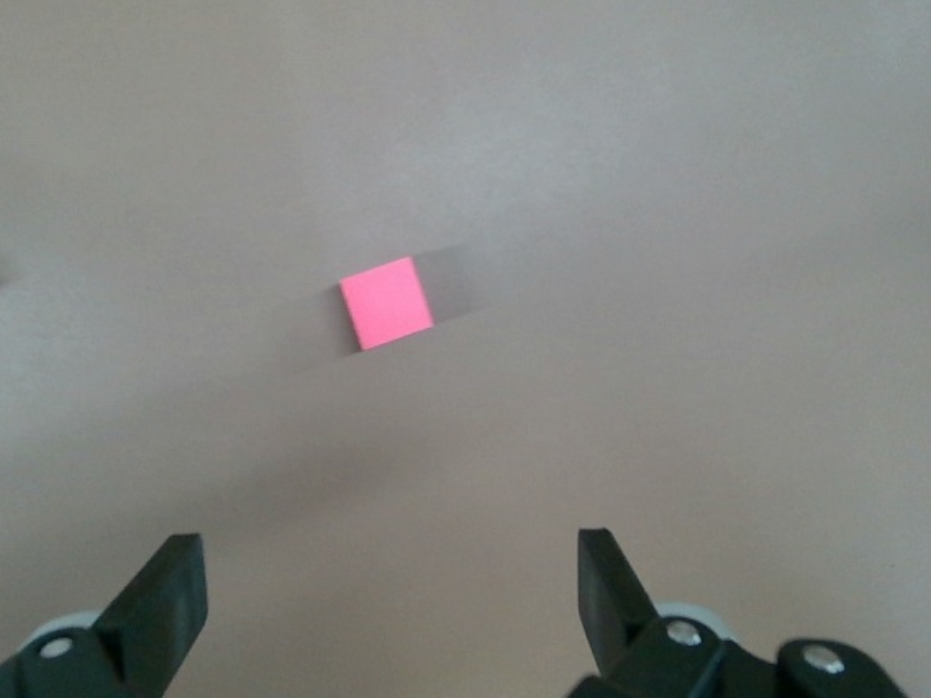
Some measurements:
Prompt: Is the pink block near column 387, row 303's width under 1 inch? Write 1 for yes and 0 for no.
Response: 0

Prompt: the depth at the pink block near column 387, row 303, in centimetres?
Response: approx. 51 centimetres

